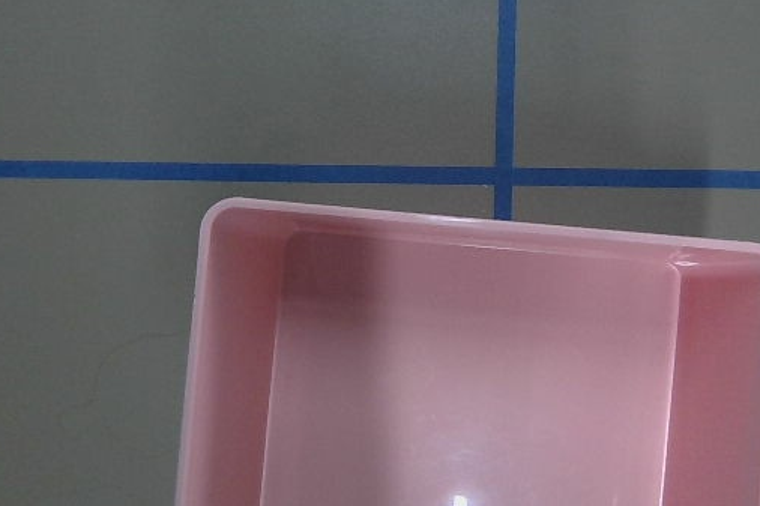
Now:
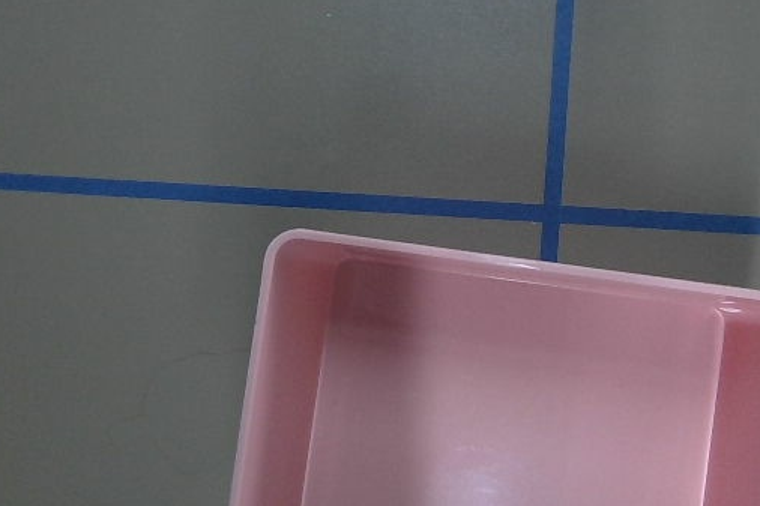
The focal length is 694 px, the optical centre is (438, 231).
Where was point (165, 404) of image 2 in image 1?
[117, 390]
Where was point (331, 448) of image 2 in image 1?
[289, 425]
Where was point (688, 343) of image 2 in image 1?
[645, 300]
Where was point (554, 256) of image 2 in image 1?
[508, 217]
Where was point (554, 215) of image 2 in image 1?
[507, 177]
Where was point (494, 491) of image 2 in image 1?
[458, 459]
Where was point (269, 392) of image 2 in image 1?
[216, 368]
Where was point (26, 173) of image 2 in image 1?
out of view
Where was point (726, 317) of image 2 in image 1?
[681, 271]
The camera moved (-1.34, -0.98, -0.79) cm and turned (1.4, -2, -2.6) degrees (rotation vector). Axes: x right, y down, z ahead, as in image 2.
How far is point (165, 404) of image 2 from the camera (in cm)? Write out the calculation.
Same point in image 1: (117, 390)
Lens distortion: small
Corrected for the turn = (117, 390) rotated by (-1.4, 2, 2.6) degrees = (137, 391)
Disparity in x = 137 − 165 = -28 px
Pixels from centre = 137 − 438 = -301 px
Depth = (focal length × move right − pixels from centre × move ahead) ÷ disparity = (694 × (-1.34) − (-301) × (-0.79)) ÷ (-28) = (-929.96 − 237.79) ÷ (-28) = -1167.75 ÷ (-28) = 41.7 cm
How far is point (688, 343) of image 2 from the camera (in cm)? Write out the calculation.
Same point in image 1: (645, 300)
Lens distortion: small
Corrected for the turn = (645, 300) rotated by (-1.4, 2, 2.6) degrees = (669, 328)
Disparity in x = 669 − 688 = -19 px
Pixels from centre = 669 − 438 = 231 px
Depth = (focal length × move right − pixels from centre × move ahead) ÷ disparity = (694 × (-1.34) − 231 × (-0.79)) ÷ (-19) = (-929.96 − (-182.49)) ÷ (-19) = -747.47 ÷ (-19) = 39.3 cm
